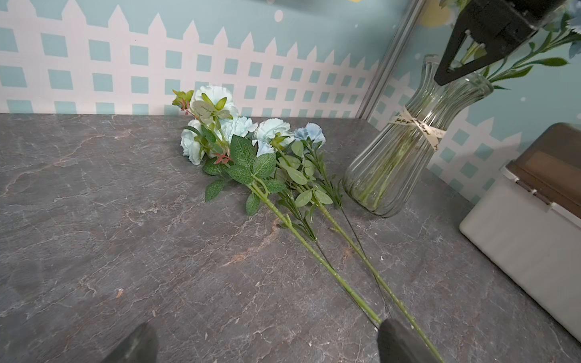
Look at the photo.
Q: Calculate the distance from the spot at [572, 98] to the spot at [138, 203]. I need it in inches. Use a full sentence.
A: Taking depth into account, the spot at [572, 98] and the spot at [138, 203] are 30.7 in apart.
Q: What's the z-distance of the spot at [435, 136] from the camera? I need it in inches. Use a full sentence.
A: The spot at [435, 136] sits 16.3 in from the camera.
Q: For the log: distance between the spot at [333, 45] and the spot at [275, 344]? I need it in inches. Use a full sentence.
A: As the crow flies, the spot at [333, 45] to the spot at [275, 344] is 25.9 in.
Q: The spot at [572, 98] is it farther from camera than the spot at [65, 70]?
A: Yes
